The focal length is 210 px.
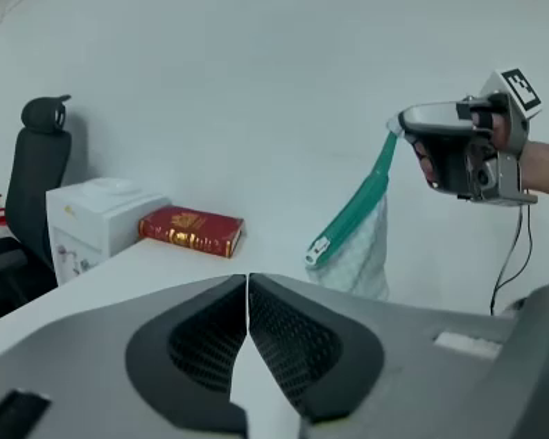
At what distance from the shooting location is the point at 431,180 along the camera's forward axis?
0.227m

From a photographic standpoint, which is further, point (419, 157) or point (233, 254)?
point (233, 254)

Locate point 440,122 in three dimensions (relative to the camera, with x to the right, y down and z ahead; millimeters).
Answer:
(175, -89, 174)

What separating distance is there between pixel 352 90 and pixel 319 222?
422mm

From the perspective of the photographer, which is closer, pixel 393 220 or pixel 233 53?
pixel 233 53

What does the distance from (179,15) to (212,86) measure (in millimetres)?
340

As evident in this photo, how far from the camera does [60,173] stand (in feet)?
1.731

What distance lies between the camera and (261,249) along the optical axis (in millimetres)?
642

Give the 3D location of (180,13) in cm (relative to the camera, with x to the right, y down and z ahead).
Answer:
(-33.1, -73.6, 47.9)

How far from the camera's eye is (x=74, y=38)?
1.691 ft

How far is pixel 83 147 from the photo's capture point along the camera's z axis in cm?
68.8

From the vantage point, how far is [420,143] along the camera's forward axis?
8.24 inches

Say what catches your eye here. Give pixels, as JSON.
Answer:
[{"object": "pouch", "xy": [368, 229]}]

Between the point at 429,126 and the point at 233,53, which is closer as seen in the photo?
the point at 429,126

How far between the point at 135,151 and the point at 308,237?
2.329 feet

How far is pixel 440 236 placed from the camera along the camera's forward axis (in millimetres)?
654

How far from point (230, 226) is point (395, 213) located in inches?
20.51

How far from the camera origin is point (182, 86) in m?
0.576
